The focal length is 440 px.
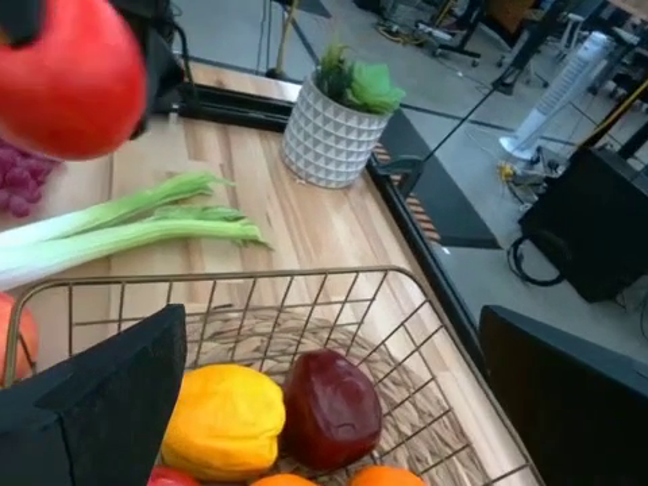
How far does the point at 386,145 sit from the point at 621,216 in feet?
4.037

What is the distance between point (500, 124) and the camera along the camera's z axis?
12.069 feet

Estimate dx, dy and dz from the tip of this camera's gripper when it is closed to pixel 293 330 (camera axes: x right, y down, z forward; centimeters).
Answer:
(-3.5, 6.8, 32.5)

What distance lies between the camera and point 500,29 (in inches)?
188.55

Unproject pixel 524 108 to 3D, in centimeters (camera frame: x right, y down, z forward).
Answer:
(187.6, -126.3, 420.6)

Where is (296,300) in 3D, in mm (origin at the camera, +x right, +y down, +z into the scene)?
(-31, 62, 474)

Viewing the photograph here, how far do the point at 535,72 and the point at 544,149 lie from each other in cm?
198.4

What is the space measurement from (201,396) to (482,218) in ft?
7.808

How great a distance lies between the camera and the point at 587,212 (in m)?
2.169

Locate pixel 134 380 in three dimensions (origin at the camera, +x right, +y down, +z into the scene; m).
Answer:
(-0.033, 0.024, 0.074)

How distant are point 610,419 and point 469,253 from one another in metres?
2.195

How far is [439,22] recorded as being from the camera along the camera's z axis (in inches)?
173.59

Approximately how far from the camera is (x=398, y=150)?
2.653 m

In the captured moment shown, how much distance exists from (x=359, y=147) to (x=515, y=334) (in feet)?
1.745

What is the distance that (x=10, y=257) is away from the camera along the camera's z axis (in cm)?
33.3

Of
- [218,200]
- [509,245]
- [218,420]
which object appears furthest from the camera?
[509,245]

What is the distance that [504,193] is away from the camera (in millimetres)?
2787

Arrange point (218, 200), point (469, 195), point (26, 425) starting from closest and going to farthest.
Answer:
point (26, 425) → point (218, 200) → point (469, 195)

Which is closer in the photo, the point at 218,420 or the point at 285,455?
the point at 218,420

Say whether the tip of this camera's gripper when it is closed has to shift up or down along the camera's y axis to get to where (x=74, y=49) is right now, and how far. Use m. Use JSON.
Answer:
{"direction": "up", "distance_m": 0.097}

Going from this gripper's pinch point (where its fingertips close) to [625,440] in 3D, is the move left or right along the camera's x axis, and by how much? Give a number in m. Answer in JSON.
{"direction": "right", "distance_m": 0.042}

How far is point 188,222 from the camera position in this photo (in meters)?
0.446

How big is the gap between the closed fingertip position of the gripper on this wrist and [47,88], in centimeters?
15.0

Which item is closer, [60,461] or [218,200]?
[60,461]

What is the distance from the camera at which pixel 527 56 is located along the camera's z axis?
415.4 cm

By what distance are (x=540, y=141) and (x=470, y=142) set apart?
1.908ft

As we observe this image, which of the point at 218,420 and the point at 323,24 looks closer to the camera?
the point at 218,420
